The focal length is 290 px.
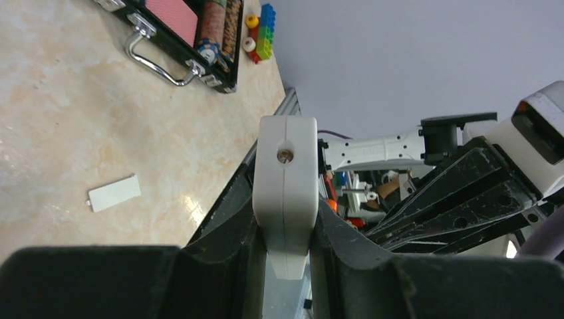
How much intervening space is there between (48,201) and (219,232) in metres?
0.257

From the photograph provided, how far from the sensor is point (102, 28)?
0.317 metres

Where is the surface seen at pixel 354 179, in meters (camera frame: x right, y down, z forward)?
(0.356, 0.105, 1.502)

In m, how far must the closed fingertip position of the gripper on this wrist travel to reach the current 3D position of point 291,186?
0.060

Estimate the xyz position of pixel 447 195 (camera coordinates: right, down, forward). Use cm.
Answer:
(12.5, 2.8, 22.3)

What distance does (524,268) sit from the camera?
0.036m

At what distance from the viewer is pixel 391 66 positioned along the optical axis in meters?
0.777

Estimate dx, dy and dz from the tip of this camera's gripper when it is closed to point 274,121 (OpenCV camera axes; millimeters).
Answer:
(-4, -32, -52)

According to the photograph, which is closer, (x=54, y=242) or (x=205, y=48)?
(x=54, y=242)

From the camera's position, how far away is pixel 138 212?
34.8 centimetres

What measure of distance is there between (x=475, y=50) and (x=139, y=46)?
0.746 metres

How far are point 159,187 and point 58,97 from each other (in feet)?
0.505

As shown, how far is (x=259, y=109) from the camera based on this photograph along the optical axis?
0.671m

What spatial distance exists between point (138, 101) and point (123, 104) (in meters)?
0.023

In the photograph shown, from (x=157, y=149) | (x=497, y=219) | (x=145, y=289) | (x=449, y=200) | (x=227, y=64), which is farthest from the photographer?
(x=227, y=64)

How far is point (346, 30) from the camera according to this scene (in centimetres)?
75.2

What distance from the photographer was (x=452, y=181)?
8.76 inches

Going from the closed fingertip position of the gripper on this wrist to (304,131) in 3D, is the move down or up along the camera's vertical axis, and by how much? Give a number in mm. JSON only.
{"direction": "up", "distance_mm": 29}

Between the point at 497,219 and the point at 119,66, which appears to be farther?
the point at 119,66

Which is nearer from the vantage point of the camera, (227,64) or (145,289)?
(145,289)

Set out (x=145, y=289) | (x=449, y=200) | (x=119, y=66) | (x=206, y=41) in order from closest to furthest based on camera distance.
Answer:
(x=145, y=289), (x=449, y=200), (x=119, y=66), (x=206, y=41)

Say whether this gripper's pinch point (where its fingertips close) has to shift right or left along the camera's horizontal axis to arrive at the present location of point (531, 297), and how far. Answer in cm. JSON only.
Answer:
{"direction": "right", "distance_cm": 2.8}

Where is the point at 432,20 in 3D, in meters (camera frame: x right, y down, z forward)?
(0.352, -0.336, 0.686)

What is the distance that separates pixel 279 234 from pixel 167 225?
333 millimetres

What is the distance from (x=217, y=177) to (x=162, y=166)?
12.8 cm

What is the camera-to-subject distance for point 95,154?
0.303 m

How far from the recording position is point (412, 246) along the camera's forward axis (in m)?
0.252
